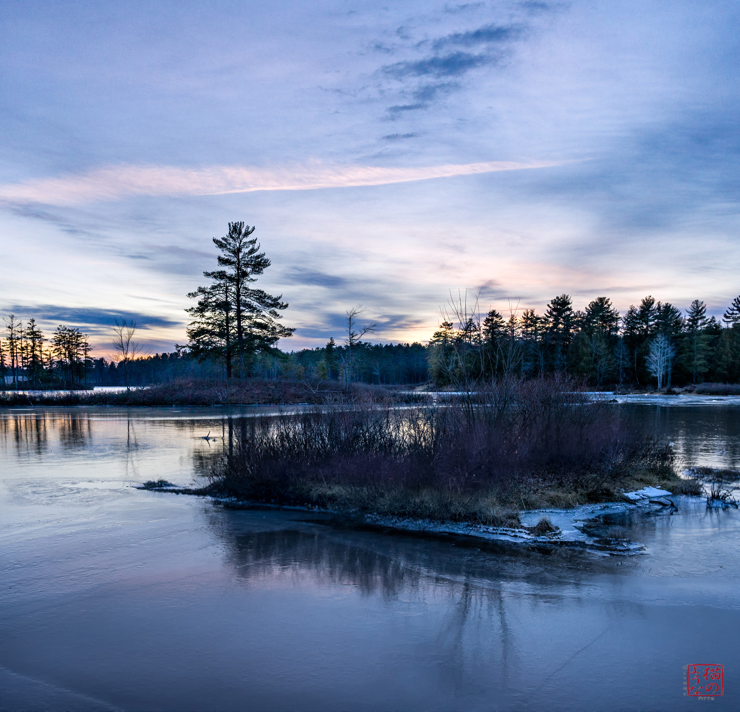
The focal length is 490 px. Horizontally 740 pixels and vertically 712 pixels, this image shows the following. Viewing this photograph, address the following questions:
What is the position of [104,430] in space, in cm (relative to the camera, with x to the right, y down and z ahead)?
(-1546, 433, 2880)

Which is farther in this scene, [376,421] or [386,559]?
[376,421]

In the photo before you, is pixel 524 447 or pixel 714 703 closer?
pixel 714 703

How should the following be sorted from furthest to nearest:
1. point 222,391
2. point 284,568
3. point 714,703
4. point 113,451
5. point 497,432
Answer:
point 222,391 > point 113,451 > point 497,432 > point 284,568 > point 714,703

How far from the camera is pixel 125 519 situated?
10984 millimetres

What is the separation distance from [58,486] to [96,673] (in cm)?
1094

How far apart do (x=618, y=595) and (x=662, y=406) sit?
151 feet

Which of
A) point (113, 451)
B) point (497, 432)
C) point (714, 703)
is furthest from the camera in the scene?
point (113, 451)

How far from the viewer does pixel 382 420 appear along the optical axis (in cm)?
1412

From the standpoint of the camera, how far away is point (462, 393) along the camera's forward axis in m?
14.4

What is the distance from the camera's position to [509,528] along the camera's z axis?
1014 centimetres

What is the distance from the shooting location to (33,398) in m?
56.1

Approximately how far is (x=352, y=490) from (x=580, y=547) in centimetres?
529

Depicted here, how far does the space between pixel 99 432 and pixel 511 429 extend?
2424 cm

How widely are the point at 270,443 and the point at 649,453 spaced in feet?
38.4

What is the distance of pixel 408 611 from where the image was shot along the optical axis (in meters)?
6.52

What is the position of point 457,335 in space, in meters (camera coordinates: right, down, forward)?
(2.40, -0.56, 13.49)

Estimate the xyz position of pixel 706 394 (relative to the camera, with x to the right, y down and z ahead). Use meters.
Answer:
(43.21, 4.90, 63.44)

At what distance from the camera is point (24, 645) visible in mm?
5652

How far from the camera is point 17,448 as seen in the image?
22016mm

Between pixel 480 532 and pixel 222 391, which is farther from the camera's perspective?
pixel 222 391

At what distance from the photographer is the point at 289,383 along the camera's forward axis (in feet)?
168

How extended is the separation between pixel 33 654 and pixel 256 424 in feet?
47.8
